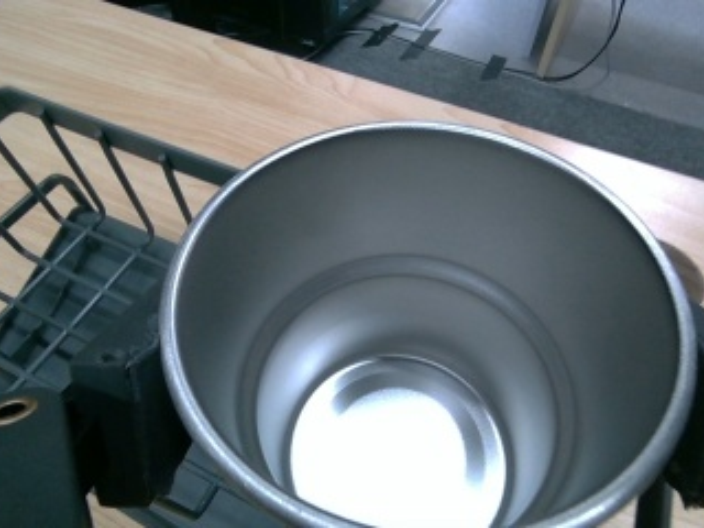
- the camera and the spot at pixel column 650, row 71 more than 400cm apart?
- no
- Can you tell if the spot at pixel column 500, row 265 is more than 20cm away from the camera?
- no
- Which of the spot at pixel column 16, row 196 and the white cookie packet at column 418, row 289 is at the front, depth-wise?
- not in frame
